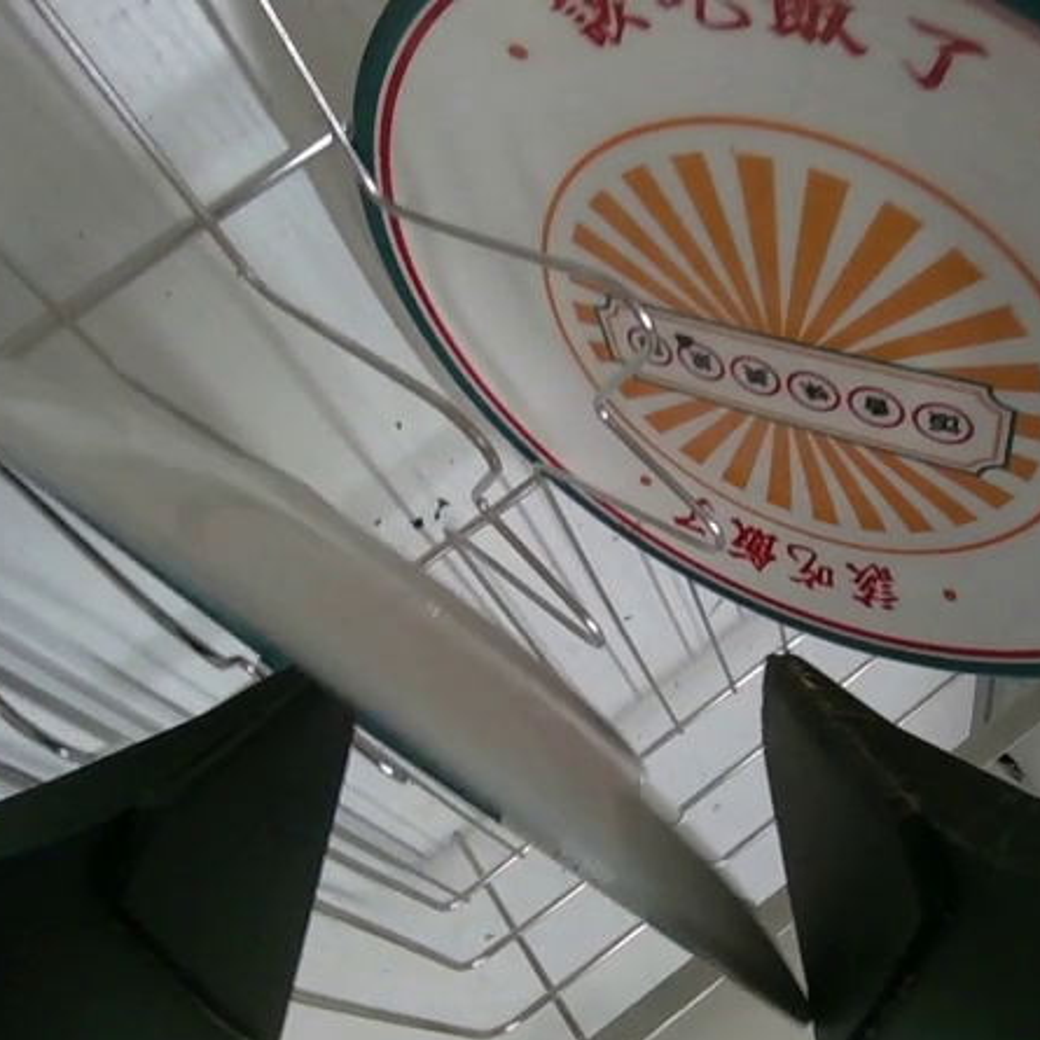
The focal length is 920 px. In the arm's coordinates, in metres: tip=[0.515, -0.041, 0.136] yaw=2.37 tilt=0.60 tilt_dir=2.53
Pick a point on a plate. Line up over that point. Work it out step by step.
Plate: pixel (989, 379)
Spot straight below the gripper: (288, 345)
Gap right in the image ≈ 0.080 m
Gap up in the image ≈ 0.032 m (as if seen from straight overhead; perspective puts the point's pixel below the landing spot)
Image right, in the arm's axes = (cos(yaw), sin(yaw)) = (cos(2.37), sin(2.37)) = (-0.717, 0.697)
Image up, in the arm's axes = (-sin(yaw), cos(yaw)) = (-0.697, -0.717)
Move = gap right × image right + gap up × image up = 0.080 × (-0.717, 0.697) + 0.032 × (-0.697, -0.717) = (-0.080, 0.033) m
New position = tip + move = (0.515, -0.041) + (-0.080, 0.033) = (0.435, -0.008) m
Length of the move = √((-0.080)² + 0.033²) = 0.087 m
Already lined up (within 0.02 m)? 0.087 ≥ 0.02, so no
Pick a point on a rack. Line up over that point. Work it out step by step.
Rack: pixel (419, 863)
Spot straight below the gripper: (288, 345)
Gap right in the image ≈ -0.002 m
Gap up in the image ≈ -0.268 m
Image right, in the arm's axes = (cos(yaw), sin(yaw)) = (cos(2.37), sin(2.37)) = (-0.717, 0.697)
Image up, in the arm's axes = (-sin(yaw), cos(yaw)) = (-0.697, -0.717)
Move = gap right × image right + gap up × image up = -0.002 × (-0.717, 0.697) + (-0.268) × (-0.697, -0.717) = (0.188, 0.191) m
New position = tip + move = (0.515, -0.041) + (0.188, 0.191) = (0.703, 0.150) m
Length of the move = √(0.188² + 0.191²) = 0.268 m
Already lined up (within 0.02 m)? 0.268 ≥ 0.02, so no
